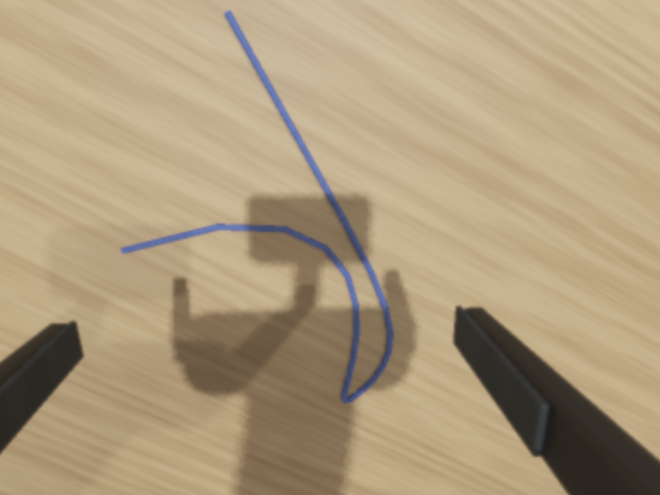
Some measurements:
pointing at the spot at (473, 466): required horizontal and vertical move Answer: 5 inches to the right; 6 inches down
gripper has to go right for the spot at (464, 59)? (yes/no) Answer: yes
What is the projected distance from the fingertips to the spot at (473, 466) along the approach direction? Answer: ~4 inches
